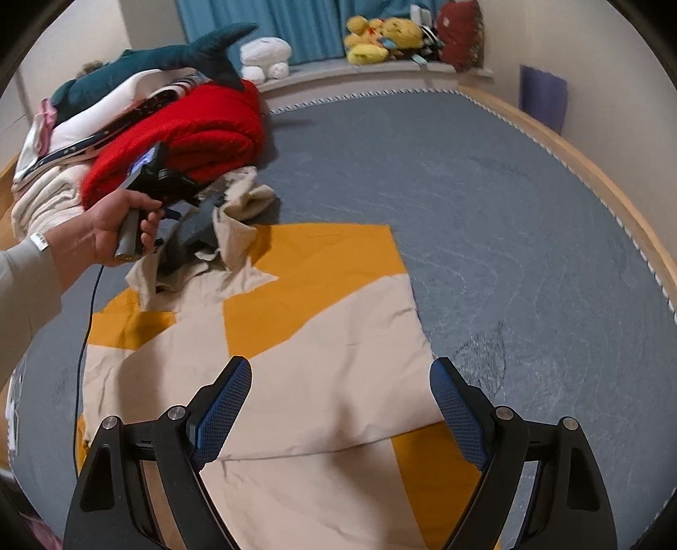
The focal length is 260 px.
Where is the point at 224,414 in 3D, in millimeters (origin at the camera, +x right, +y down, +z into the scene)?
(-47, 52, 90)

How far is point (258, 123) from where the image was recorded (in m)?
0.537

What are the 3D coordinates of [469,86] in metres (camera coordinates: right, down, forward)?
(0.571, -0.875, 0.788)

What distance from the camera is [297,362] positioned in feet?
0.886

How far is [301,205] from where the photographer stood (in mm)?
461

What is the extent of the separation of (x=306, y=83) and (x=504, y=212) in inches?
34.95

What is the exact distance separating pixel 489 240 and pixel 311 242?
0.270 metres

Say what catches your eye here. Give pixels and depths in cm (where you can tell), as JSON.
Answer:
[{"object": "shark plush", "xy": [169, 59]}, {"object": "grey-blue mattress", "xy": [486, 203], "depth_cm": 39.7}]

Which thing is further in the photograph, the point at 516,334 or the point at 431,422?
the point at 516,334

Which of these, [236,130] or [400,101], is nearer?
[236,130]

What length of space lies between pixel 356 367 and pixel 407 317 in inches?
3.06

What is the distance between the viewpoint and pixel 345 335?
279mm

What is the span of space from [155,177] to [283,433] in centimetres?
37.5

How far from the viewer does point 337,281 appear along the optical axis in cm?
32.0

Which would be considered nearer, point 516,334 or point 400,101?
point 516,334

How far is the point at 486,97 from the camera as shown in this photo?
0.680m

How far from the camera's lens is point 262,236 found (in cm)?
39.3

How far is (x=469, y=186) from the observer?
0.429 metres
